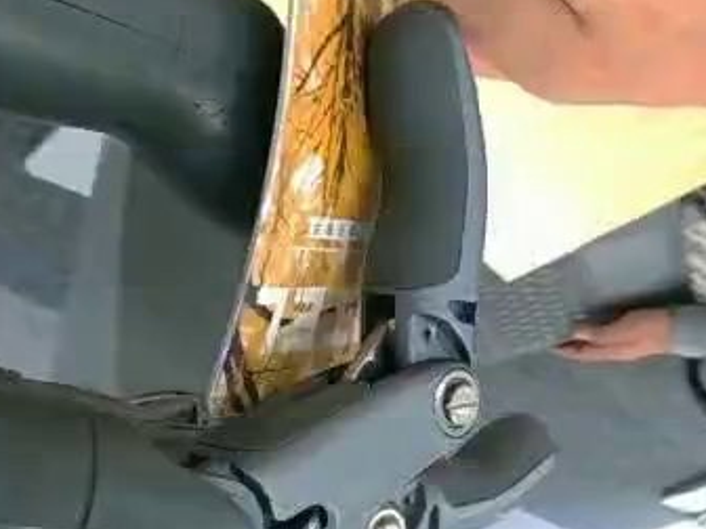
Give the depth of the point at (536, 219) relative to the camera. Answer in a sentence.
Answer: The picture puts the point at (536, 219) at a depth of 52.1 centimetres.
What's the camera's distance to the point at (610, 150)? Use a full sentence.
Answer: The distance from the camera to the point at (610, 150) comes out to 48.1 centimetres.
In this picture, how far from the camera is the point at (608, 273)? Tell me briefly.
Answer: The depth of the point at (608, 273) is 85.9 centimetres.
What's the distance to the point at (612, 200) from the camera position? Answer in a sentence.
Answer: The camera sees the point at (612, 200) at a depth of 52.1 centimetres.
Which is closer to where the photo was taken from, the point at (679, 246) or the point at (629, 131)? Answer in a sentence.
Answer: In this photo, of the point at (679, 246) and the point at (629, 131), the one closer to the camera is the point at (629, 131).
How far is the point at (629, 131) away from the point at (610, 150)? Answer in a sentence.
Answer: The distance from the point at (629, 131) to the point at (610, 150) is 1.5 centimetres.
